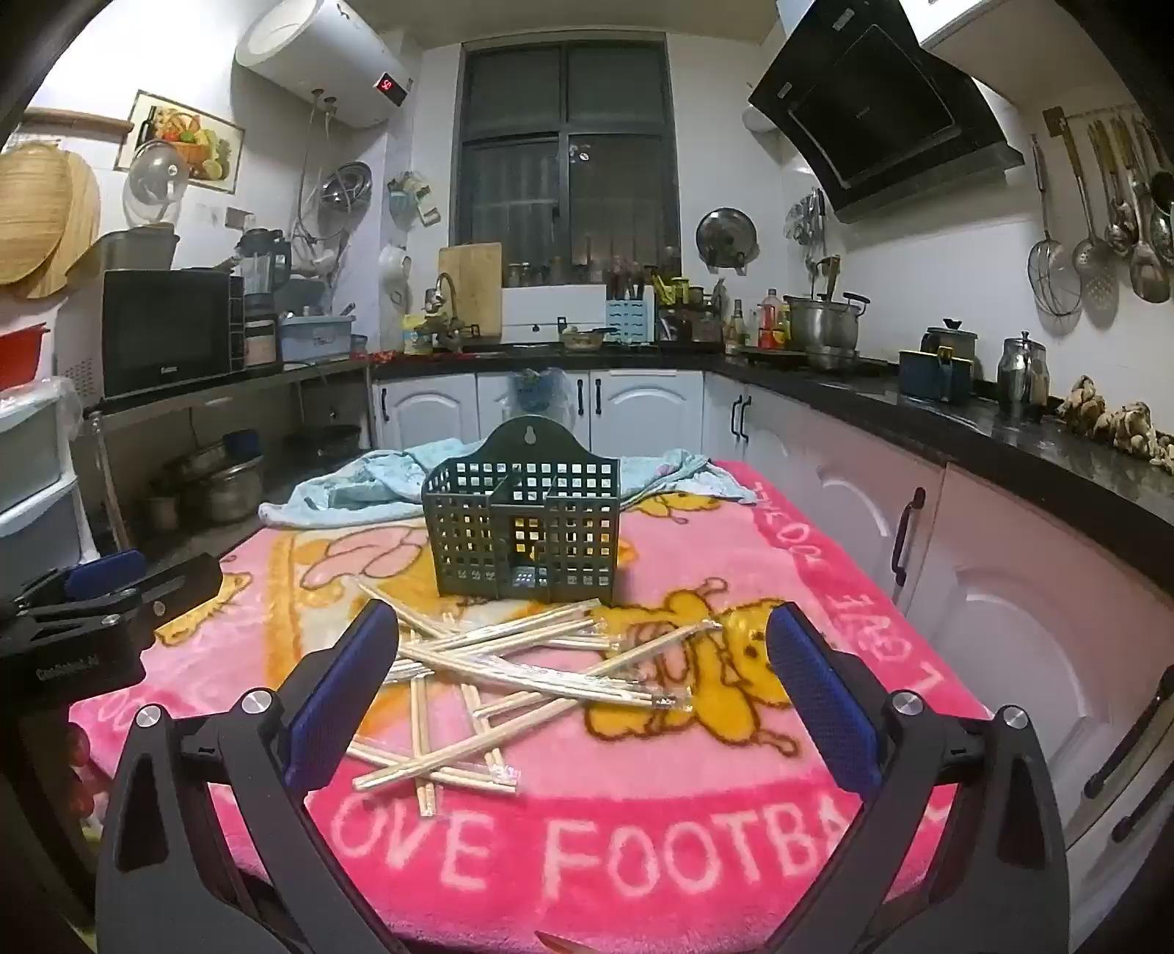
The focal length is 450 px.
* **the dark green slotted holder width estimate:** 17.6 centimetres
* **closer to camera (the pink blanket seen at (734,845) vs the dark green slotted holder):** the pink blanket
